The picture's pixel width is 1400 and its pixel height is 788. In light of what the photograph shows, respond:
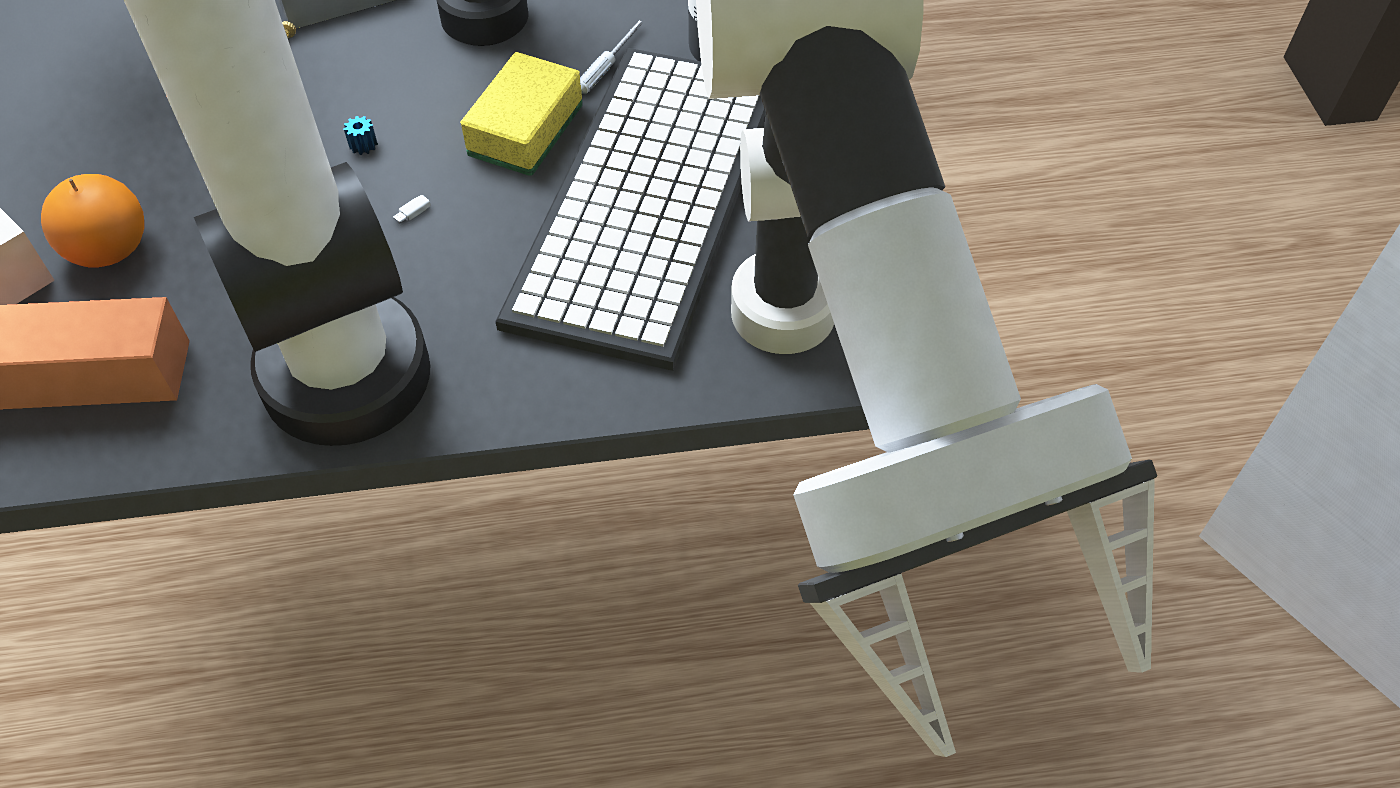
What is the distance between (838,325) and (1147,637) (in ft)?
0.43

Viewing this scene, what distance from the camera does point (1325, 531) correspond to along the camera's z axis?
1443 mm

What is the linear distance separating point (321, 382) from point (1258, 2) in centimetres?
197.6

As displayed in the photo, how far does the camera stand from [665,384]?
88.6 cm

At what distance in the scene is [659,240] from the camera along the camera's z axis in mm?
939

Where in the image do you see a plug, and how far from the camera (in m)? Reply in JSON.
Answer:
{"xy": [412, 209], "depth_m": 0.971}

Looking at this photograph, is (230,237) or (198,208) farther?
(198,208)

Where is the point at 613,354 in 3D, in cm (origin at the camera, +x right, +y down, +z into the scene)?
(-6.0, -2.7, 89.4)

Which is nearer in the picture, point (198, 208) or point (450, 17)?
point (198, 208)

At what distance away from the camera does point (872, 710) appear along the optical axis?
150.2 centimetres

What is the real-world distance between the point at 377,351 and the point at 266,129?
210 mm

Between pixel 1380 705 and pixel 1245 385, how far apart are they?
462 mm

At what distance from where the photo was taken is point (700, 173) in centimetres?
97.8

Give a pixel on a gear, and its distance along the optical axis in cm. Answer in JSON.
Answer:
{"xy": [360, 135], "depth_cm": 100.1}

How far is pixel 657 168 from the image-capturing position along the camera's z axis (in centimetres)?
98.2

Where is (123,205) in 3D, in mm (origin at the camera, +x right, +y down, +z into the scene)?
(-410, -134, 917)

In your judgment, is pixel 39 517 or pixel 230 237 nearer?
pixel 230 237

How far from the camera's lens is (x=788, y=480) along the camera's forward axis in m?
1.68

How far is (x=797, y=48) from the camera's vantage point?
37.3 centimetres
